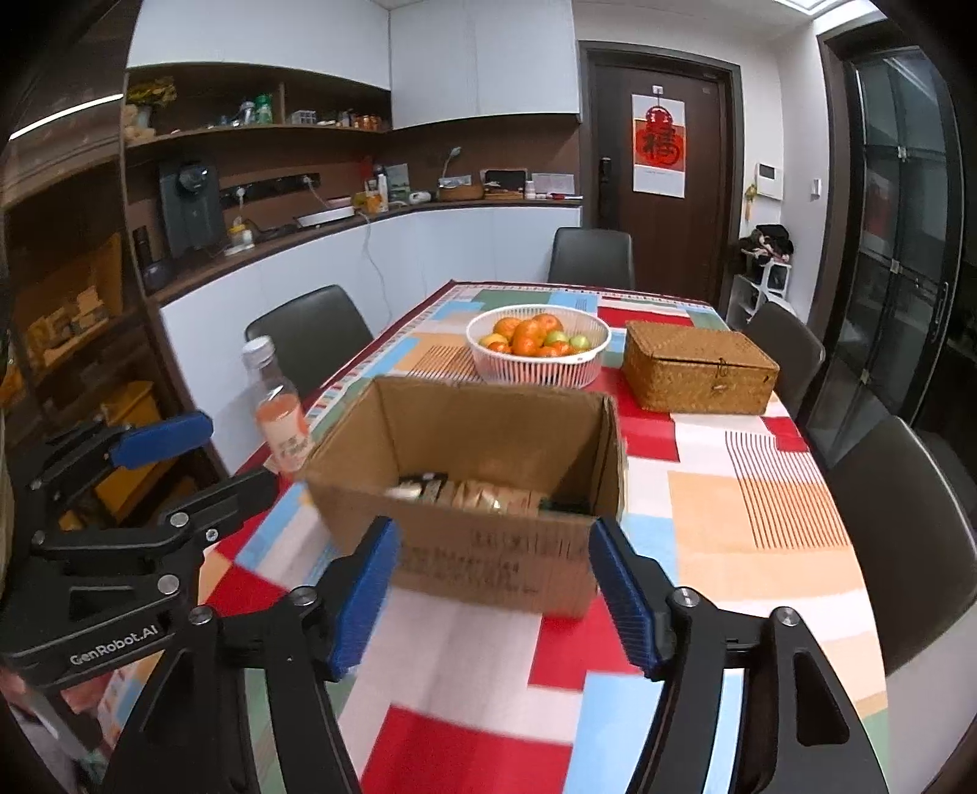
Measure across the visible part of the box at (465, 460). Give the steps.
Physical size ~ 19.4 cm
Opposite edges: (448, 596), (475, 383)
Size in the image = sqrt((475 - 448)**2 + (596 - 383)**2) = 215 px
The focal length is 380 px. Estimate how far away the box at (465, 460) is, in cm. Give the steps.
Distance from the camera = focal length * physical size / size in the image = 380 * 19.4 / 215 = 34.3 cm
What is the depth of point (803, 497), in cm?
37.7
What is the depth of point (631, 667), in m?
0.26
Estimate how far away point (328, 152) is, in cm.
152.9
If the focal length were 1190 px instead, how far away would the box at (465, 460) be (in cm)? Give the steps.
Distance from the camera = focal length * physical size / size in the image = 1190 * 19.4 / 215 = 107.4 cm
